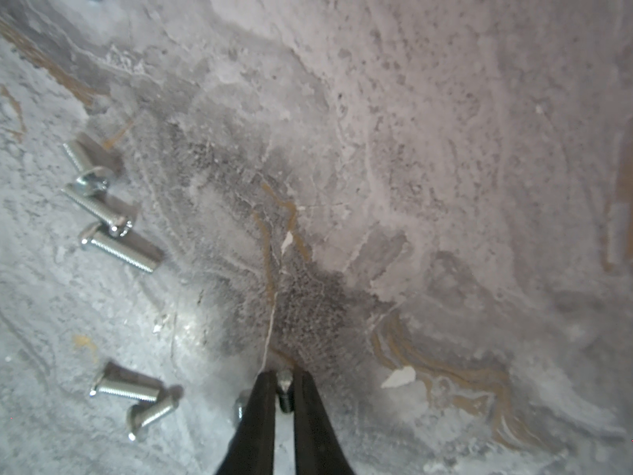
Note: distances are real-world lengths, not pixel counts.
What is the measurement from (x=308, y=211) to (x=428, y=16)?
65mm

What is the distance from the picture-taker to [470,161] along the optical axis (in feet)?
0.301

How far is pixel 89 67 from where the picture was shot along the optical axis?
0.074m

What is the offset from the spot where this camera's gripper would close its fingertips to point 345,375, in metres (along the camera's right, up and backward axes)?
(0.020, 0.003, -0.003)

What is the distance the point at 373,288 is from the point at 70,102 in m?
0.113

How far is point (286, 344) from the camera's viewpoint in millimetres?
94

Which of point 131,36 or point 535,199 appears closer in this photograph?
point 131,36

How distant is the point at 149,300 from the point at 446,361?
10.7 centimetres

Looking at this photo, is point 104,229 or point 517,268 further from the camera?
point 517,268

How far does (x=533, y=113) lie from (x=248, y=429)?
120mm

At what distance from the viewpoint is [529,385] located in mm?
106

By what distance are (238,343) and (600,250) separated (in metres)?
0.127

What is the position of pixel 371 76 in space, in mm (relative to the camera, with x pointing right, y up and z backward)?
(16, 47, -84)

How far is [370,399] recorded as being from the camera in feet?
0.331

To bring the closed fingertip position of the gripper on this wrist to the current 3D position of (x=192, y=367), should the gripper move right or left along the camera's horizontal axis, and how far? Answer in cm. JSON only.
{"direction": "left", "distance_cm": 3.4}

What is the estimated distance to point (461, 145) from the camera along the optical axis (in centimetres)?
9.1

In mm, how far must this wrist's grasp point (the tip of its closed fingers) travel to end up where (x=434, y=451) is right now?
61

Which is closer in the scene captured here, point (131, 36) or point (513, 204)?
point (131, 36)

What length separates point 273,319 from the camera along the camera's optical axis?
9.2 cm

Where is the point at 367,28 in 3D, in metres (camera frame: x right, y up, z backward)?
(0.015, 0.059, -0.082)

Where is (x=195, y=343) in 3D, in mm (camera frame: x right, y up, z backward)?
(-44, -35, -90)

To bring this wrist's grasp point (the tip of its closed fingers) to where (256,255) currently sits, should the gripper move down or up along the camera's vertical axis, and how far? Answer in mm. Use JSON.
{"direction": "up", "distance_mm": 44}

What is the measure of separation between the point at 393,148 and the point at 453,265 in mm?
42

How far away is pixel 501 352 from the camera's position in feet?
0.339

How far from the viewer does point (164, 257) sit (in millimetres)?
85
